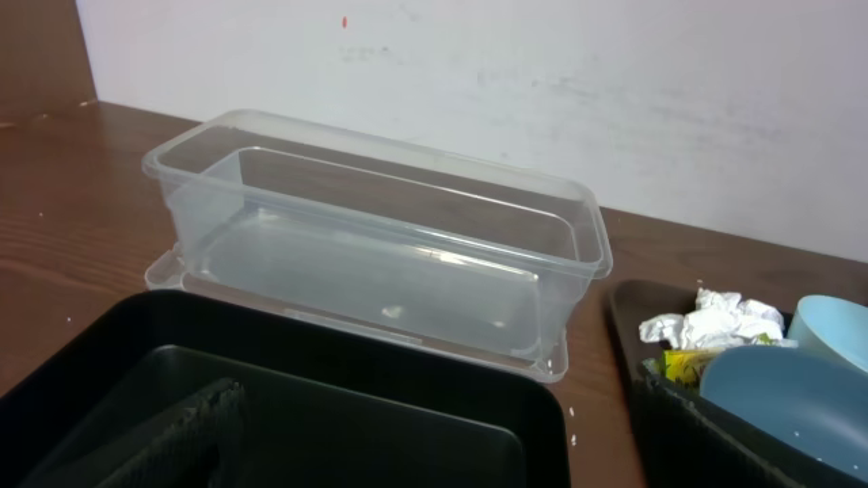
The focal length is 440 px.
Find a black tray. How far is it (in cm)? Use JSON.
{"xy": [375, 414], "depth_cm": 27.6}
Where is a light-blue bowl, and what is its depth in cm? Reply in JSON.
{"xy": [830, 319], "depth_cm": 39.1}
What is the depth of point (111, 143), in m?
0.529
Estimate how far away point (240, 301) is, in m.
0.338
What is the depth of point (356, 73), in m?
0.563
